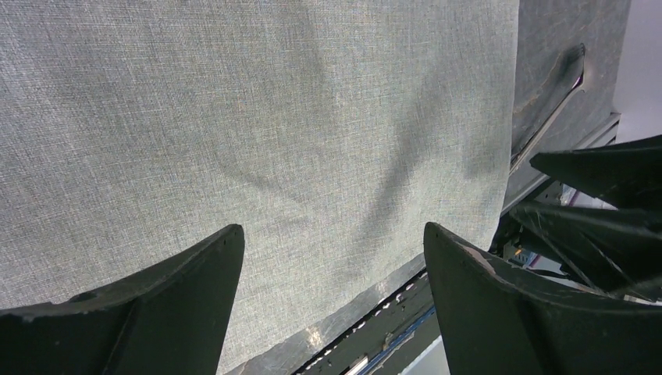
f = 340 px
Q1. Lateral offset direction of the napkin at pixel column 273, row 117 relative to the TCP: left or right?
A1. left

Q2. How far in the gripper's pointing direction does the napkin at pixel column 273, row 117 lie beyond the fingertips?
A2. 4 in

